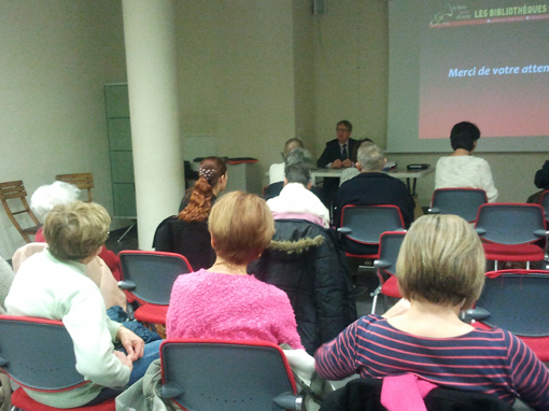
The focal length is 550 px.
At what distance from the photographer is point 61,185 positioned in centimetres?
260

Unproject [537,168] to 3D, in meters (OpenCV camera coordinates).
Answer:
(3.26, -0.46, 6.92)

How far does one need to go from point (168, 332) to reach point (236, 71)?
20.0 feet

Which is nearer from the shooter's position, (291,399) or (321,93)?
(291,399)

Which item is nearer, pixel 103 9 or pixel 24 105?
pixel 24 105

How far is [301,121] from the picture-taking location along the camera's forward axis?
7392 millimetres

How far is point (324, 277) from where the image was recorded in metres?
2.33

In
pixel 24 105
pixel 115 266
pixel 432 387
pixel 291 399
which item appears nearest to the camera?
pixel 432 387

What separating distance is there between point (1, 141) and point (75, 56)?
1483 mm

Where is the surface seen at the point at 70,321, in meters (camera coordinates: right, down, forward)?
(-0.63, 0.35, 1.64)

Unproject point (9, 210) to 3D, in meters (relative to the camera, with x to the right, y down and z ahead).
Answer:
(-2.62, 0.05, 5.31)

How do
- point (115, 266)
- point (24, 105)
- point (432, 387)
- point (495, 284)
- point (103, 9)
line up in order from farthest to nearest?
point (103, 9)
point (24, 105)
point (115, 266)
point (495, 284)
point (432, 387)

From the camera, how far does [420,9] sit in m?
7.01

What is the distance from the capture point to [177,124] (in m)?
5.28

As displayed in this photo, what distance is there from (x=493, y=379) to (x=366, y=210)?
2566 mm

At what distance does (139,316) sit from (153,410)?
119cm

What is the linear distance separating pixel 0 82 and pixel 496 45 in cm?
566

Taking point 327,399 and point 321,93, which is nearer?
point 327,399

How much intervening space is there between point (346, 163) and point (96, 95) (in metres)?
3.15

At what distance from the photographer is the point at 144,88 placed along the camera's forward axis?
5086mm

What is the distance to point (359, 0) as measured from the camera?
289 inches

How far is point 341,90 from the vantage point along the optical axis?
25.1ft

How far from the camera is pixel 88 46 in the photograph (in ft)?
21.4
